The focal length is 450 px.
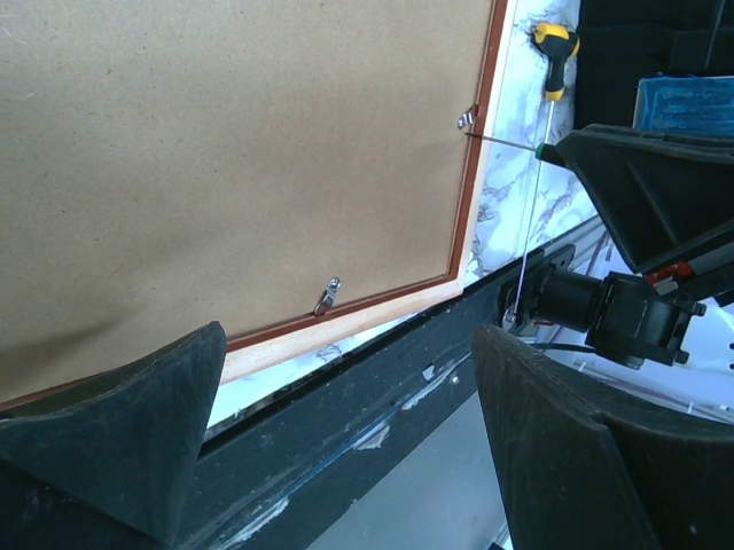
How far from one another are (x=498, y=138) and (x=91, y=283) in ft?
0.983

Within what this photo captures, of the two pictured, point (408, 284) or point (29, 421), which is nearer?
point (29, 421)

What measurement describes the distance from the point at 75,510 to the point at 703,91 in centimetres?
44.9

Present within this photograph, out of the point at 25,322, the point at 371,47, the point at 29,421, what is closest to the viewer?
the point at 29,421

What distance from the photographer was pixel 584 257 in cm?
63.7

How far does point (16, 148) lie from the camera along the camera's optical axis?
0.397 ft

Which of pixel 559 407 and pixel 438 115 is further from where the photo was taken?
pixel 438 115

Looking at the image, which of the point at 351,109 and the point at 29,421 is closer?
the point at 29,421

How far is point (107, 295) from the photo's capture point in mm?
150

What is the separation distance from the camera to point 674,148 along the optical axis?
204 mm

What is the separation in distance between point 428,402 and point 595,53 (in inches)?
13.61

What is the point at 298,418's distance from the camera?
0.867 ft

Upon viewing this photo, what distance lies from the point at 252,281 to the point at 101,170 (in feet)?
0.243

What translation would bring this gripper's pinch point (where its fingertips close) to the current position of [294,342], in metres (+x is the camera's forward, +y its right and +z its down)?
(0.064, -0.030, 0.010)

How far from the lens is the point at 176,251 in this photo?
0.164 meters

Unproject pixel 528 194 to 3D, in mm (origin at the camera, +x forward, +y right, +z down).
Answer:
(425, 150, -82)

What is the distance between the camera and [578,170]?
0.239m

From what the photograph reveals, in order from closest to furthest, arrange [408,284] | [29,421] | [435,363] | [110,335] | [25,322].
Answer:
[29,421], [25,322], [110,335], [408,284], [435,363]

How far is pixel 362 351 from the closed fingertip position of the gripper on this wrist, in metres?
0.164

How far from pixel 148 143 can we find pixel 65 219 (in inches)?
1.36

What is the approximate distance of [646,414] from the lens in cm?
7.5

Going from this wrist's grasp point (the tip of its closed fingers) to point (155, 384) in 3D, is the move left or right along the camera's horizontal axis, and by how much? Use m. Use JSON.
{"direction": "left", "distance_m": 0.041}

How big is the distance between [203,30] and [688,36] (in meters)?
0.360

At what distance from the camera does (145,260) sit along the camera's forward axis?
157 mm

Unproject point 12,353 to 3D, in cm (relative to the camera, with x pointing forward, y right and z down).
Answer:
(13.4, -10.8, 2.2)

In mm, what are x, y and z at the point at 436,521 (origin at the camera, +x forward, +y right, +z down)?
(498, 74, 270)

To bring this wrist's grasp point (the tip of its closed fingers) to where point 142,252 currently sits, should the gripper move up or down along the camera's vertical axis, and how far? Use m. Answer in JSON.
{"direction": "up", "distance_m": 0.028}
